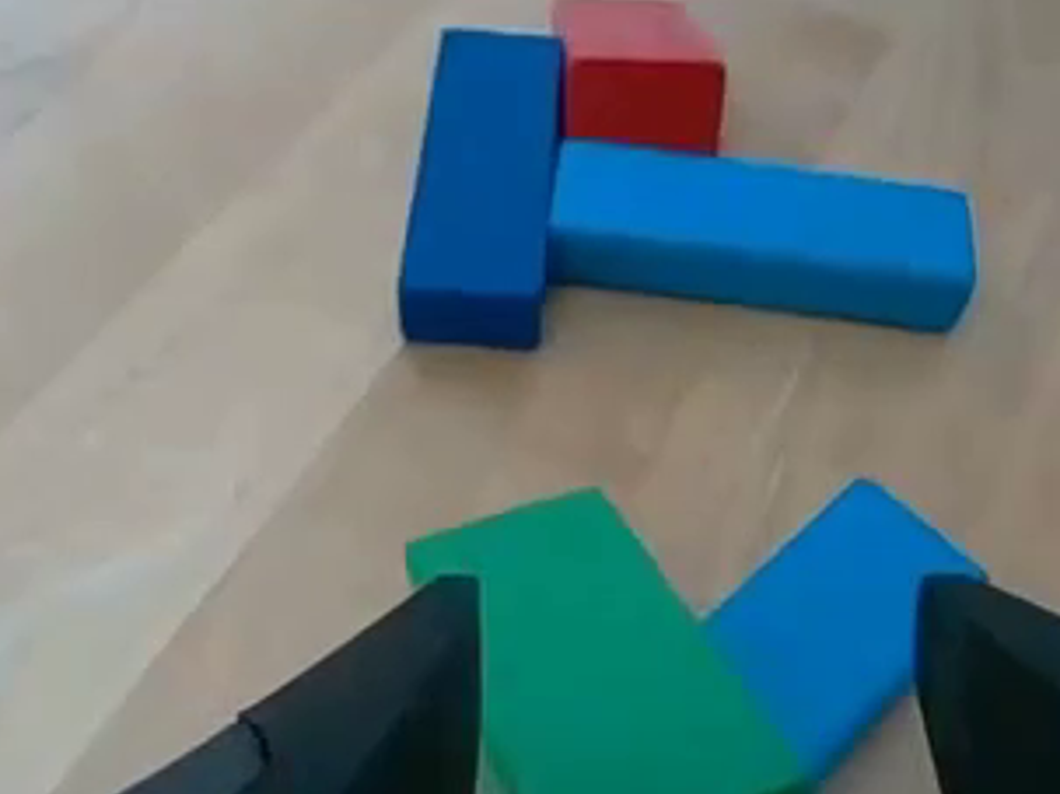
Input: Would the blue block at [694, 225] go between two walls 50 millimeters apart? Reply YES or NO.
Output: YES
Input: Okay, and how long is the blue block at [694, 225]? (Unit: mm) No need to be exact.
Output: 75 millimeters
